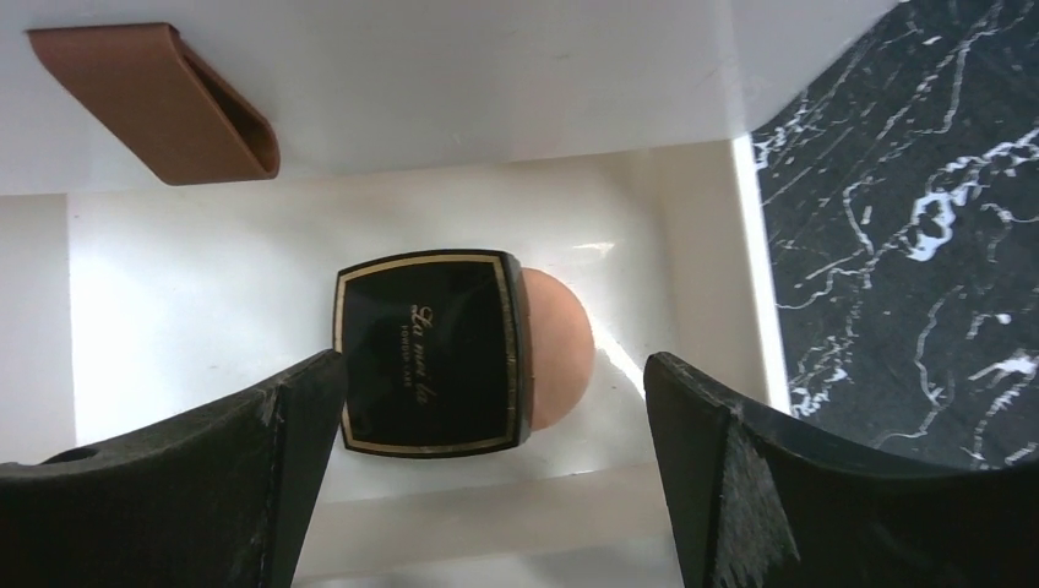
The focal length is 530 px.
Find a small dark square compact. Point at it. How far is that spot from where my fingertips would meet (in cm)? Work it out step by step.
Where the fingertips would meet: at (492, 362), depth: about 14.9 cm
Small dark square compact: at (430, 331), depth: about 16.9 cm
Forward = object depth - fingertip depth = 16.9 - 14.9 = 2.0 cm
Right of the fingertips: about -2.1 cm
Down from the fingertips: about -0.7 cm
Straight-line distance = sqrt(forward^2 + right^2 + down^2) = sqrt(2.0^2 + (-2.1)^2 + (-0.7)^2) = 3.0 cm
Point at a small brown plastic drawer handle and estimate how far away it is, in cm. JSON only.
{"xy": [128, 67], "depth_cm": 7.7}
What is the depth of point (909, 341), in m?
0.285
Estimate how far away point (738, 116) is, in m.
0.125
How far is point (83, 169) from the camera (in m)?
0.110
